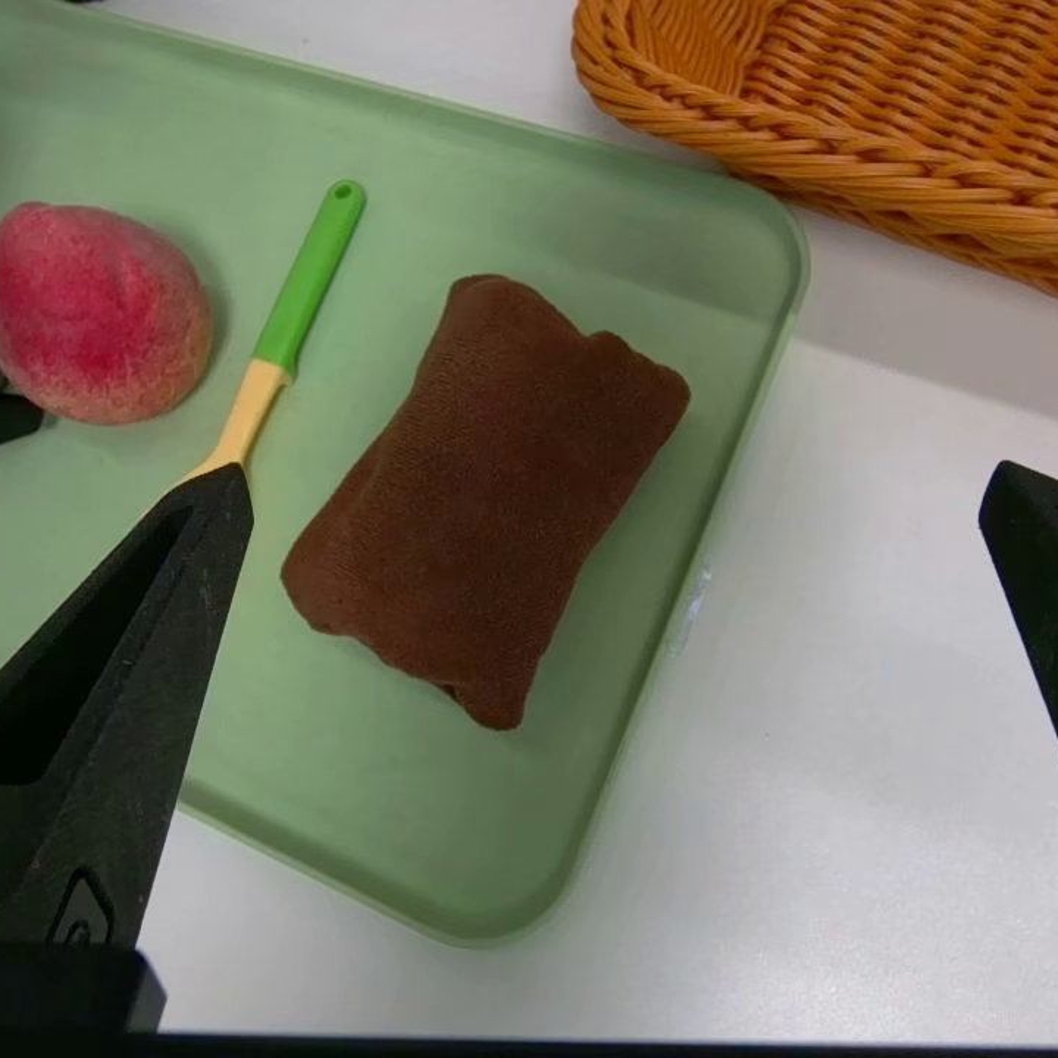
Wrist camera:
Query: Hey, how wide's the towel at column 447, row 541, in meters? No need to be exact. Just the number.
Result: 0.07
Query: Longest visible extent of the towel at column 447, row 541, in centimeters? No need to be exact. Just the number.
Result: 11
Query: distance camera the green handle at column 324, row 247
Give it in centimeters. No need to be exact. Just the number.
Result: 35
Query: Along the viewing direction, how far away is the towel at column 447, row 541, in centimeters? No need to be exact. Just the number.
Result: 27
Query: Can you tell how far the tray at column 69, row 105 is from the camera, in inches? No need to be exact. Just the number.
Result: 16
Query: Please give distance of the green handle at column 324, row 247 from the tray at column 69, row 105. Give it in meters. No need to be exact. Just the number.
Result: 0.15
